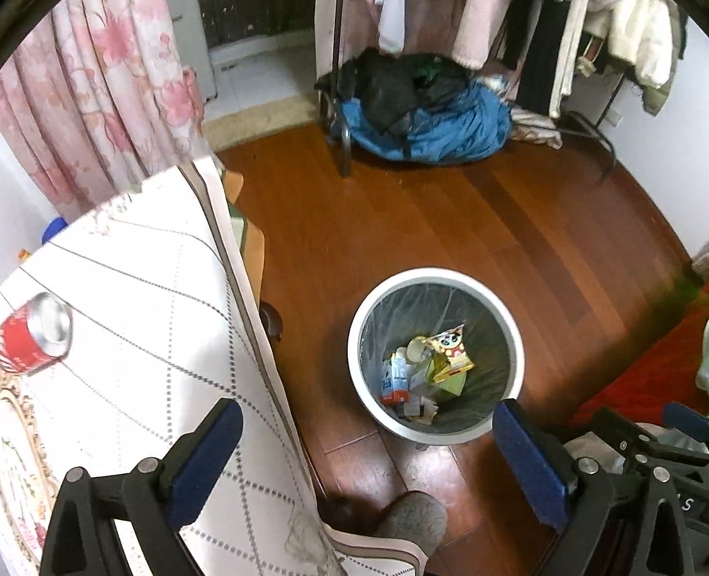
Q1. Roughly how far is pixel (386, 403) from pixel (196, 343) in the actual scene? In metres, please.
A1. 0.403

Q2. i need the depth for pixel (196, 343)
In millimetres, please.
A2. 206

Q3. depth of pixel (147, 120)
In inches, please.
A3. 25.0

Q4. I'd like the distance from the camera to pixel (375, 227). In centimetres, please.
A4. 81.3

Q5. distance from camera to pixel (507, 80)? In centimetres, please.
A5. 75.9

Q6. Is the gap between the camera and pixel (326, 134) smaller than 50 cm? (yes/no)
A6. No.

